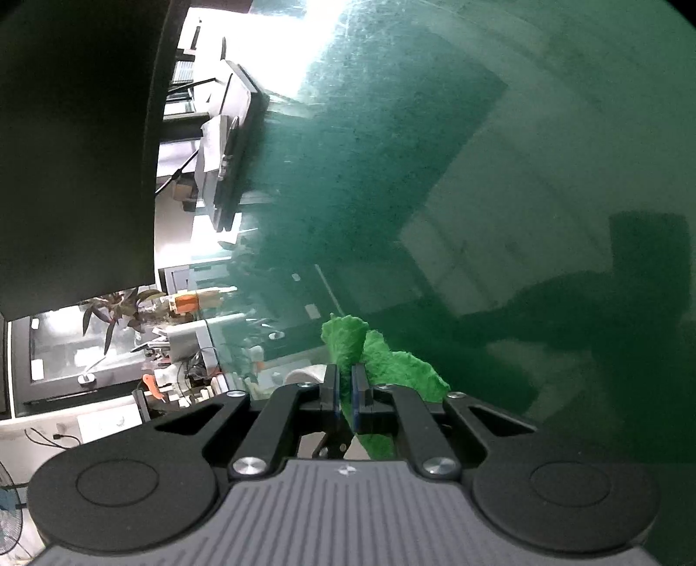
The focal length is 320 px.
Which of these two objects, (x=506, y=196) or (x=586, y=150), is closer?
(x=586, y=150)

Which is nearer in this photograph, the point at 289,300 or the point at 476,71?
the point at 476,71

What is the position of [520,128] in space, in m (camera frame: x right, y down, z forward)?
(0.079, -0.074, 0.115)

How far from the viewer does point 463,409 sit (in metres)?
0.08

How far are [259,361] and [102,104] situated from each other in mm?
378

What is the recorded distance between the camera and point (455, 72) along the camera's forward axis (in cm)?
13.2

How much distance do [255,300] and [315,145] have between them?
211 mm

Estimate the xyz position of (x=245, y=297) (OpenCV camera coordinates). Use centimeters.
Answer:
(-12.9, 0.4, 41.5)

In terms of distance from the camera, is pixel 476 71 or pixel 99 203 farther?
pixel 99 203

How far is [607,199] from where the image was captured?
9.1 centimetres

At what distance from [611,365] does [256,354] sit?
15.53 inches

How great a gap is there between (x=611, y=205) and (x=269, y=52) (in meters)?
0.35

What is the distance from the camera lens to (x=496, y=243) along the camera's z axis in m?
0.14

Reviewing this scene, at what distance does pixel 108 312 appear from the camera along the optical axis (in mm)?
663

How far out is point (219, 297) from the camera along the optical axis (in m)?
0.53

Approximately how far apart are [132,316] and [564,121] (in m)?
0.86

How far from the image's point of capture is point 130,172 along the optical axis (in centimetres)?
32.8

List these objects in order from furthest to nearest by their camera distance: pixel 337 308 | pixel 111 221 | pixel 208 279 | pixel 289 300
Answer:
pixel 208 279 → pixel 111 221 → pixel 289 300 → pixel 337 308

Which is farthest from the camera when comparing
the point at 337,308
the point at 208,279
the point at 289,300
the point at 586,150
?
the point at 208,279

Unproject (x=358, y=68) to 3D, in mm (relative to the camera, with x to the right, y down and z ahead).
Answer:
(10, -156, 184)

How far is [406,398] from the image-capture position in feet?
0.29

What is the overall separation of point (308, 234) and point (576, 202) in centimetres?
20.7

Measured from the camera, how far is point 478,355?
0.15 metres
